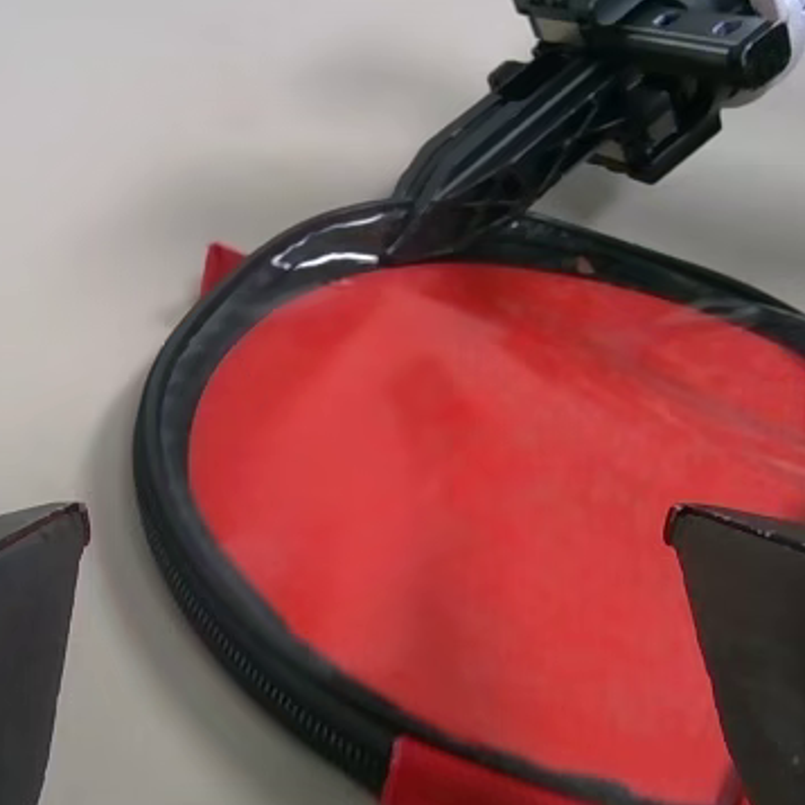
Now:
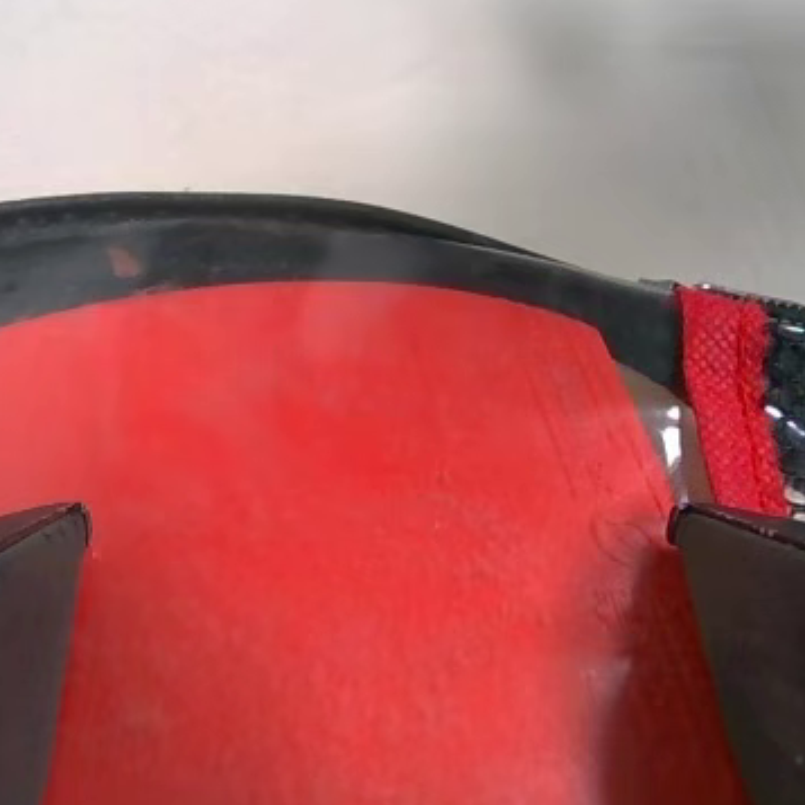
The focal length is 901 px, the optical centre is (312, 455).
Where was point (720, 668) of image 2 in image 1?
on the gripper
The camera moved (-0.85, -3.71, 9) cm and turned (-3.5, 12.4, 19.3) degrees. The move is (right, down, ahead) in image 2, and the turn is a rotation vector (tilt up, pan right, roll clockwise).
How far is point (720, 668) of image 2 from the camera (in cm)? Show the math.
In image 1: it moves with the camera, so can't triangulate
Depth by eye ≈ 9.2 cm
